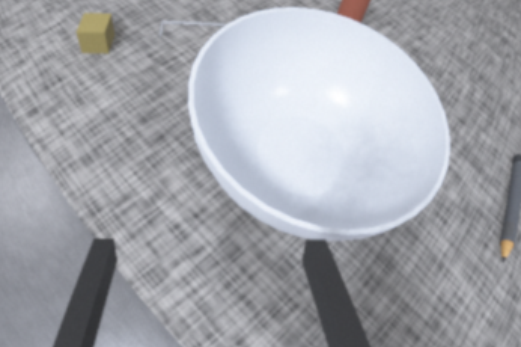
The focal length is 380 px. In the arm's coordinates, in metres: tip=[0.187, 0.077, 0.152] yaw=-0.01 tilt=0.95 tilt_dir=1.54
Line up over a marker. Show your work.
Marker: at (512, 205)
Spot straight below the gripper: (199, 300)
Offset right in the picture ≈ 0.294 m
Offset up in the picture ≈ 0.058 m
Picture right, in the arm's axes = (cos(yaw), sin(yaw)) = (cos(-0.01), sin(-0.01)) = (1.000, -0.010)
Picture up, in the arm's axes = (-sin(yaw), cos(yaw)) = (0.010, 1.000)
Move = offset right · picture right + offset up · picture up = 0.294 · (1.000, -0.010) + 0.058 · (0.010, 1.000) = (0.295, 0.055) m
New position = tip + move = (0.187, 0.077) + (0.295, 0.055) = (0.482, 0.132) m
Distance to move = √(0.295² + 0.055²) = 0.300 m
Already lined up (within 0.02 m)? 0.300 ≥ 0.02, so no
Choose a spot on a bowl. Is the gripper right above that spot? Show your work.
Bowl: at (318, 124)
Spot straight below the gripper: (199, 300)
Offset right in the picture ≈ 0.102 m
Offset up in the picture ≈ 0.145 m
Picture right, in the arm's axes = (cos(yaw), sin(yaw)) = (cos(-0.01), sin(-0.01)) = (1.000, -0.010)
Picture up, in the arm's axes = (-sin(yaw), cos(yaw)) = (0.010, 1.000)
Move = offset right · picture right + offset up · picture up = 0.102 · (1.000, -0.010) + 0.145 · (0.010, 1.000) = (0.103, 0.144) m
New position = tip + move = (0.187, 0.077) + (0.103, 0.144) = (0.290, 0.221) m
Distance to move = √(0.103² + 0.144²) = 0.177 m
Lined up (within 0.02 m)? 0.177 ≥ 0.02, so no
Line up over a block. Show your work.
Block: at (95, 33)
Spot straight below the gripper: (199, 300)
Offset right in the picture ≈ -0.102 m
Offset up in the picture ≈ 0.225 m
Picture right, in the arm's axes = (cos(yaw), sin(yaw)) = (cos(-0.01), sin(-0.01)) = (1.000, -0.010)
Picture up, in the arm's axes = (-sin(yaw), cos(yaw)) = (0.010, 1.000)
Move = offset right · picture right + offset up · picture up = -0.102 · (1.000, -0.010) + 0.225 · (0.010, 1.000) = (-0.100, 0.226) m
New position = tip + move = (0.187, 0.077) + (-0.100, 0.226) = (0.087, 0.303) m
Distance to move = √((-0.100)² + 0.226²) = 0.247 m
Already lined up (within 0.02 m)? 0.247 ≥ 0.02, so no
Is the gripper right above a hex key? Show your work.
Hex key: at (185, 23)
Spot straight below the gripper: (199, 300)
Offset right in the picture ≈ -0.019 m
Offset up in the picture ≈ 0.270 m
Picture right, in the arm's axes = (cos(yaw), sin(yaw)) = (cos(-0.01), sin(-0.01)) = (1.000, -0.010)
Picture up, in the arm's axes = (-sin(yaw), cos(yaw)) = (0.010, 1.000)
Move = offset right · picture right + offset up · picture up = -0.019 · (1.000, -0.010) + 0.270 · (0.010, 1.000) = (-0.016, 0.270) m
New position = tip + move = (0.187, 0.077) + (-0.016, 0.270) = (0.171, 0.347) m
Distance to move = √((-0.016)² + 0.270²) = 0.270 m
Lined up (within 0.02 m)? 0.270 ≥ 0.02, so no
